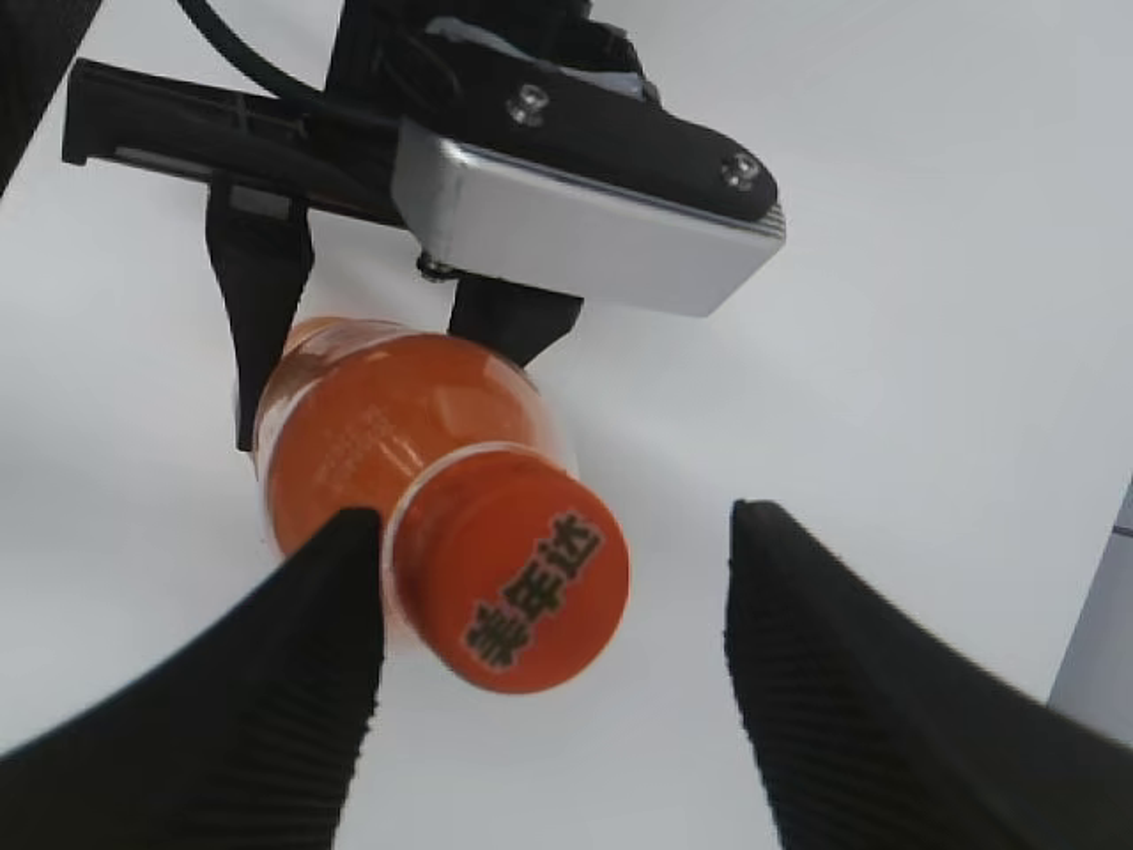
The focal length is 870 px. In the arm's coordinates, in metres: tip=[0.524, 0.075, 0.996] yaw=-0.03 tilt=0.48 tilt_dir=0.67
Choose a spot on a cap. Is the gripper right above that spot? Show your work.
Cap: at (517, 567)
Spot straight below the gripper: (562, 573)
Error right in the image ≈ -0.010 m
Error up in the image ≈ 0.005 m
Image right, in the arm's axes = (cos(yaw), sin(yaw)) = (cos(-0.03), sin(-0.03)) = (1.000, -0.030)
Image up, in the arm's axes = (-sin(yaw), cos(yaw)) = (0.030, 1.000)
Move = error right * image right + error up * image up = -0.010 * (1.000, -0.030) + 0.005 * (0.030, 1.000) = (-0.010, 0.005) m
Goal = tip + move = (0.524, 0.075) + (-0.010, 0.005) = (0.514, 0.080) m
Length of the move = sqrt((-0.010)^2 + 0.005^2) = 0.011 m
Lined up (within 0.02 m)? 0.011 < 0.02, so yes
